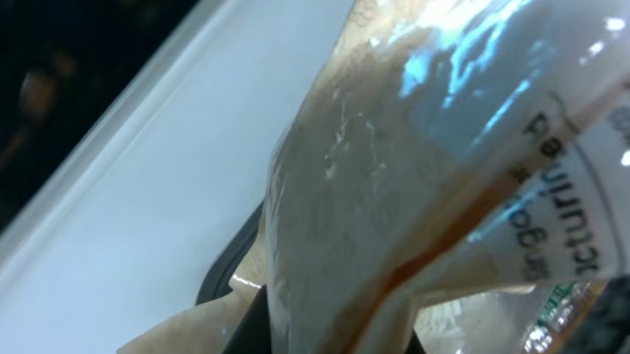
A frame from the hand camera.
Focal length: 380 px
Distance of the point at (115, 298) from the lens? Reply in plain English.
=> I'd say 46.0 centimetres.
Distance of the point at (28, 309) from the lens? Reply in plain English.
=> I'd say 40.9 centimetres.
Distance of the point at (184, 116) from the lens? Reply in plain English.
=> I'd say 45.5 centimetres.
